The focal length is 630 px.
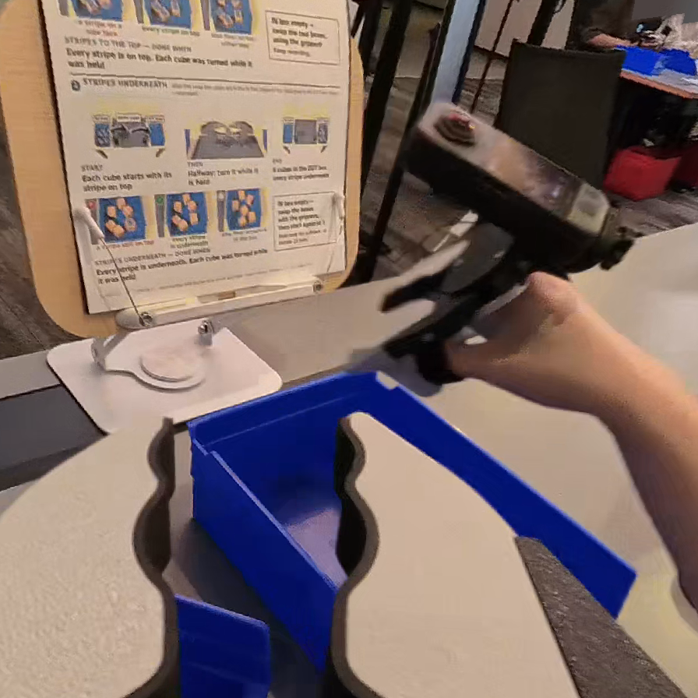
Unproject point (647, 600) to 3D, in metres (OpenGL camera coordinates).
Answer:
(0.269, -0.239, -0.591)

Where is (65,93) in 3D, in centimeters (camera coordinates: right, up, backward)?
(-20.2, 17.0, -44.9)

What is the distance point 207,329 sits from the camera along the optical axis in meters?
0.730

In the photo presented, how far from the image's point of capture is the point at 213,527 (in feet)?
1.602

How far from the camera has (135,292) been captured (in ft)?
1.662

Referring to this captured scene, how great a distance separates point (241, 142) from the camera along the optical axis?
55.9cm

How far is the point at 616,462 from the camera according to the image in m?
0.772

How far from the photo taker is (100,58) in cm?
46.4

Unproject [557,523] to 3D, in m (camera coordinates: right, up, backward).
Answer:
(0.155, -0.141, -0.495)

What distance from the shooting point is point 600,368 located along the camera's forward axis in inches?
14.56

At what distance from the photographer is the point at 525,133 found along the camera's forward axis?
5.576 ft

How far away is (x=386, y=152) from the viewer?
14.026 ft
